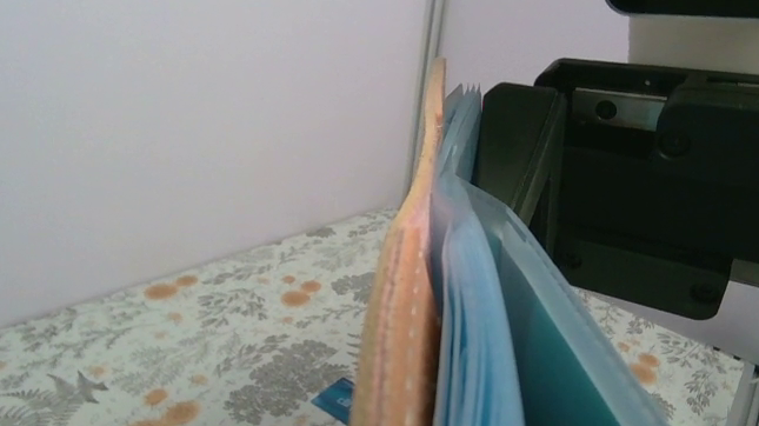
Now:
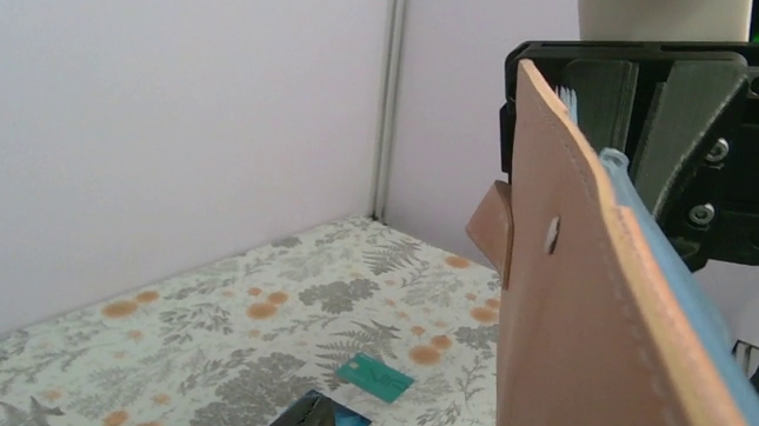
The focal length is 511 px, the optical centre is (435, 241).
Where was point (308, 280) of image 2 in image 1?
[341, 270]
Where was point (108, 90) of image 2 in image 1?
[156, 78]
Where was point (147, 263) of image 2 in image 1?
[187, 248]
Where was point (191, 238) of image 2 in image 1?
[229, 225]
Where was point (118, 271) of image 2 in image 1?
[160, 254]
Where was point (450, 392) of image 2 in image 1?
hidden
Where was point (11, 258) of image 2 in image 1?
[62, 238]
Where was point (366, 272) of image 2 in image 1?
hidden
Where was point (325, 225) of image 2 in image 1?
[358, 216]
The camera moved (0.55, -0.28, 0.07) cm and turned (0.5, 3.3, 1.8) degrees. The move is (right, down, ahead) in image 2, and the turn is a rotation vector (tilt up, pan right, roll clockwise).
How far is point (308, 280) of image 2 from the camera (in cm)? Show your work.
Same point in image 1: (341, 270)
Lens distortion: small
Corrected for the turn = (341, 270) rotated by (-0.5, -3.3, -1.8) degrees = (311, 278)
Shift in x = 311 − 308 = 3 px, too small to triangulate
Depth ≈ 80.7 cm
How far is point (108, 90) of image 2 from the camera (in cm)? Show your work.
Same point in image 1: (156, 78)
Lens distortion: small
Corrected for the turn = (156, 78) rotated by (-0.5, -3.3, -1.8) degrees = (112, 87)
Shift in x = 112 − 108 = 4 px, too small to triangulate
Depth ≈ 60.5 cm
